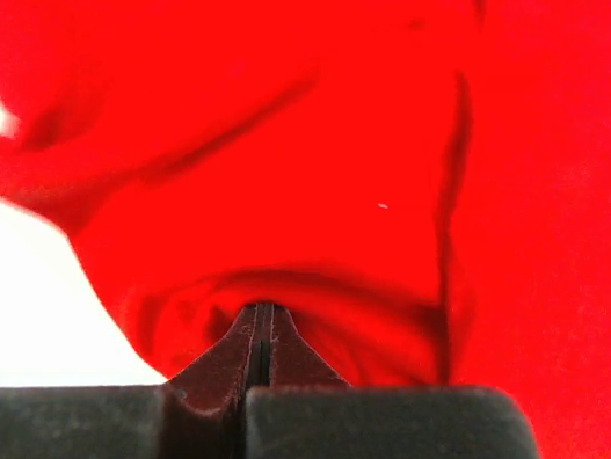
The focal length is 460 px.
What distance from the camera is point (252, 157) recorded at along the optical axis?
13.8 centimetres

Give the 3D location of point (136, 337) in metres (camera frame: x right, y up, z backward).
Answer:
(-0.059, -0.038, -0.153)

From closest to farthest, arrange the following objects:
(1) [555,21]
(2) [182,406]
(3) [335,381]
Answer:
(2) [182,406]
(3) [335,381]
(1) [555,21]

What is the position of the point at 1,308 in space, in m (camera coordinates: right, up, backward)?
(-0.113, -0.029, -0.161)

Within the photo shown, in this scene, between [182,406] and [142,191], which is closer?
[182,406]

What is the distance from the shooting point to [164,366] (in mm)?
157

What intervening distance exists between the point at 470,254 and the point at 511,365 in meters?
0.041

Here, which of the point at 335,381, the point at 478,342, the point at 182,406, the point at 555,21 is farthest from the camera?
the point at 478,342

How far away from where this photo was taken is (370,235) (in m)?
0.141

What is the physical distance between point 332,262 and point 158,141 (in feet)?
0.204

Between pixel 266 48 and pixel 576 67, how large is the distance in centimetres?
8.3

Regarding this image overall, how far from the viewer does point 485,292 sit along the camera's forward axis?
144 mm

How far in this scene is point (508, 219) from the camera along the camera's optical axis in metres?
0.138

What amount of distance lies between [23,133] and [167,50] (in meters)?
0.051

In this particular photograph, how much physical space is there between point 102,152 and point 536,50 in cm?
12.4

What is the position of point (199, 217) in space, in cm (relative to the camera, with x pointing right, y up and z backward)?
(-3.3, 0.4, -14.2)

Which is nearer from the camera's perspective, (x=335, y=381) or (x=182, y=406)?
(x=182, y=406)

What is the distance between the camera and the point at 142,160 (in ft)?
0.435

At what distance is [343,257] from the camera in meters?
0.139

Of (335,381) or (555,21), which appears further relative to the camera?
(555,21)

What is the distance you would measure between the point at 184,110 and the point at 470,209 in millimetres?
89

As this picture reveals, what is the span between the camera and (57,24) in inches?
4.92

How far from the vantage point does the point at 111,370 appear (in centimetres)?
16.8
